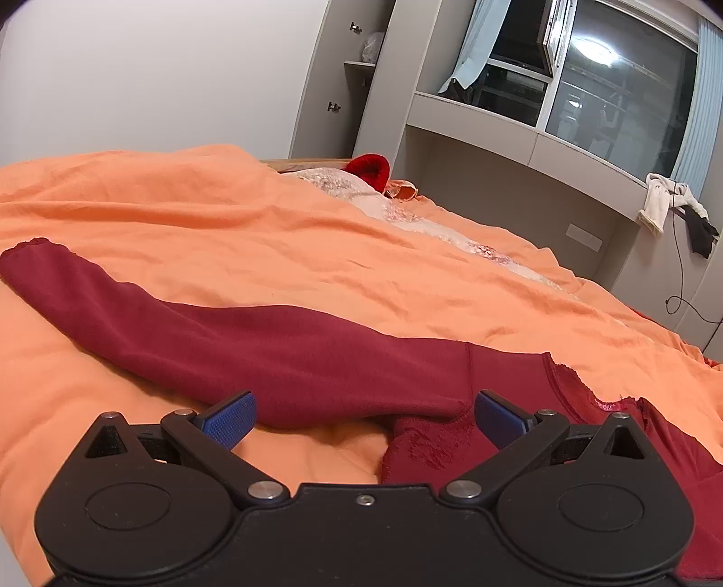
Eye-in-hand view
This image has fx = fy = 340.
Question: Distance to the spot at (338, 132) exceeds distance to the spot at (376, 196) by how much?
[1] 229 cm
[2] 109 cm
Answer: [2]

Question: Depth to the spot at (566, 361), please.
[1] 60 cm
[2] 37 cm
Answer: [2]

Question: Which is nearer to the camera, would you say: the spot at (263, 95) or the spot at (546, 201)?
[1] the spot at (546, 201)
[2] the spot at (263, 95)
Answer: [2]

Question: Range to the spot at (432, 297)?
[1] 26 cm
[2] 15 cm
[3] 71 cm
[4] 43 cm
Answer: [4]

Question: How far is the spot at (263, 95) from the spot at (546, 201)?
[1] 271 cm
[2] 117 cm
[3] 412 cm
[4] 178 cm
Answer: [4]

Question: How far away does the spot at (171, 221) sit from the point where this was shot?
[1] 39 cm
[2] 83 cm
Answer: [1]

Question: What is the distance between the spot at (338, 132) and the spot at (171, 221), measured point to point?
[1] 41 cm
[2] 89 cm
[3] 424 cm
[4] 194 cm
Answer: [4]

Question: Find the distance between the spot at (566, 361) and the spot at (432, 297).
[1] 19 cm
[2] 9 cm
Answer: [1]

